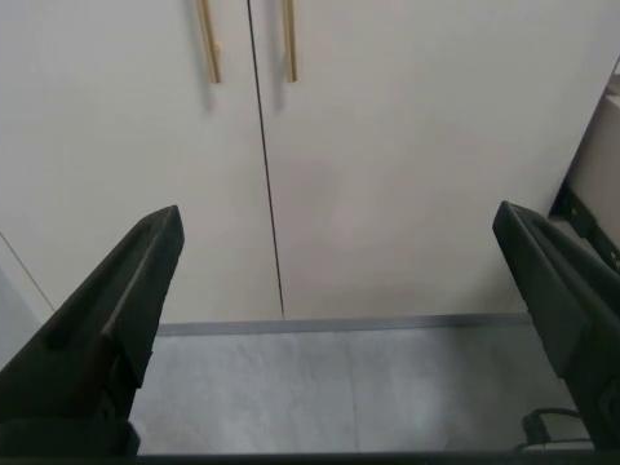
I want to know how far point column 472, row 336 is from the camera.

roughly 0.859 metres

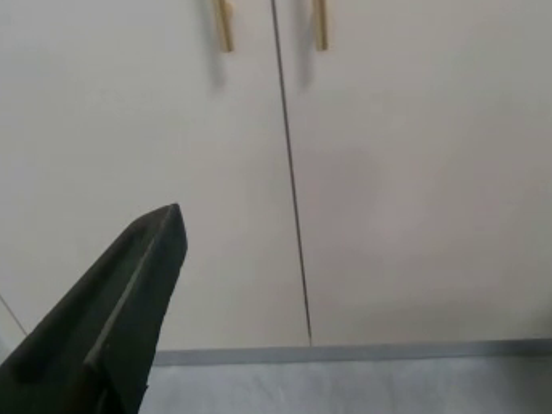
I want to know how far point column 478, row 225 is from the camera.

roughly 0.599 metres

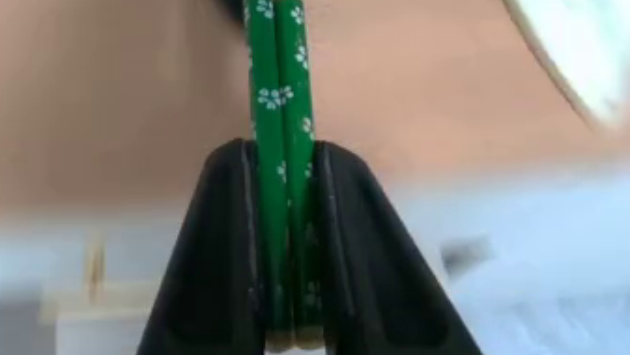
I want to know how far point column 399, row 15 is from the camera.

roughly 0.264 metres

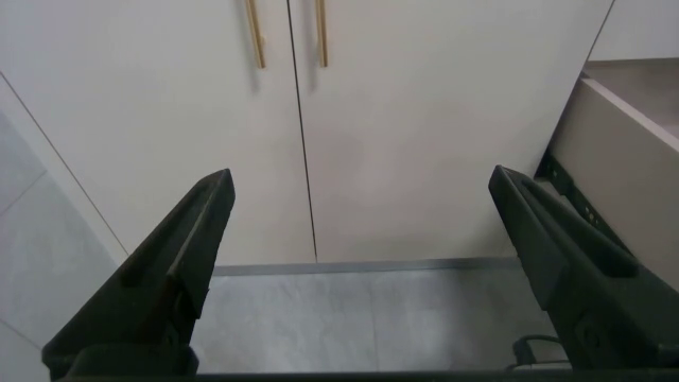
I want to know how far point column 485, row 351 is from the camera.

roughly 0.719 metres

